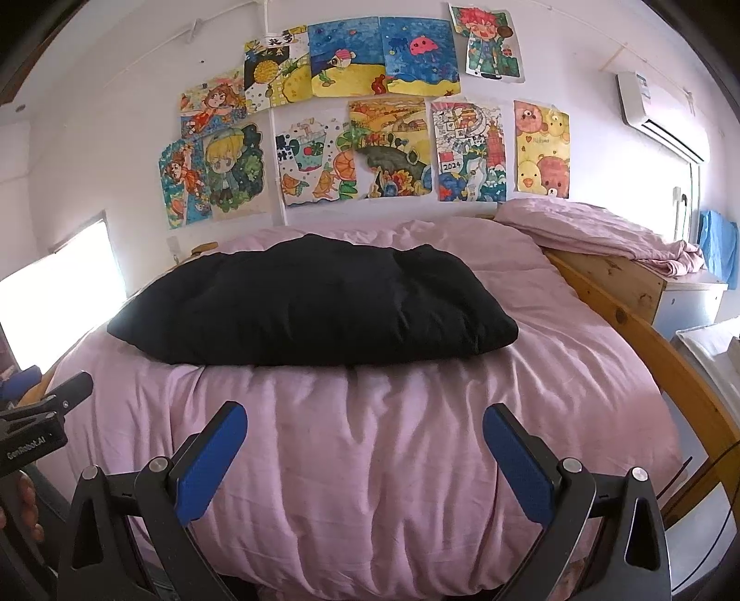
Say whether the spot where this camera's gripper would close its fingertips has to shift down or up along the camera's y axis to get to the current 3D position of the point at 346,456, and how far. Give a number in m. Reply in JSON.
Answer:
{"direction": "down", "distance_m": 0.069}

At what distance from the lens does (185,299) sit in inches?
12.95

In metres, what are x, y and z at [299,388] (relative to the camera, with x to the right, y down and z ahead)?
(-0.063, 0.066, 0.261)

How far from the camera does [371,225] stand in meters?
0.856

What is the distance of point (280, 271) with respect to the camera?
308 millimetres

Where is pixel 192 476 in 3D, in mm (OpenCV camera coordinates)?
(-51, 46, 63)

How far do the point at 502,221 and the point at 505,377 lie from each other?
67.6 centimetres

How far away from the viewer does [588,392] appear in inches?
7.82

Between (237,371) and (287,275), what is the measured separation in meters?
0.119

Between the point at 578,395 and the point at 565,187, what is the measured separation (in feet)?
3.421

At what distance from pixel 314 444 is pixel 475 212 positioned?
956 millimetres

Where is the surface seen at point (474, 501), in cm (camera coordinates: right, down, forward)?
(7.9, 13.2, 16.3)

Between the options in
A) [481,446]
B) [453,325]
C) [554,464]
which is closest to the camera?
[554,464]

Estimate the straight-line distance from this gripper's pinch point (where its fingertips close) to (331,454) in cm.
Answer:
10.4

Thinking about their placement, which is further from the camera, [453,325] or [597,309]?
[597,309]

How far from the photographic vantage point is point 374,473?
0.621 feet

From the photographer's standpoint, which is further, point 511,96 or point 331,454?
point 511,96

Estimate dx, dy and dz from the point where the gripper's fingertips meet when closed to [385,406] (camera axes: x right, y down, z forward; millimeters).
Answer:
(16, 38, 105)

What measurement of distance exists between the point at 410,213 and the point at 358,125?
0.359 m

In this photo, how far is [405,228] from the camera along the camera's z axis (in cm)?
83.2

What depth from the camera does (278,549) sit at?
0.523 ft

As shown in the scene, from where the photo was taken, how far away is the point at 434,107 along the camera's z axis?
2.416ft

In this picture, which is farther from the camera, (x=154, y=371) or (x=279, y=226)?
(x=279, y=226)

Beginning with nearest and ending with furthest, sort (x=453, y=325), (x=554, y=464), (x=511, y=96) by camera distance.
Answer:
(x=554, y=464), (x=453, y=325), (x=511, y=96)

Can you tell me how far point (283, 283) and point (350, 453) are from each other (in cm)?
18.2

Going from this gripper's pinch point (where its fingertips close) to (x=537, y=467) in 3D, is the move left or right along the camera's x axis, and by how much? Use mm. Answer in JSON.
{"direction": "right", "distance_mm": 51}

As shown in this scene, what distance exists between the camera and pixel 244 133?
0.780 metres
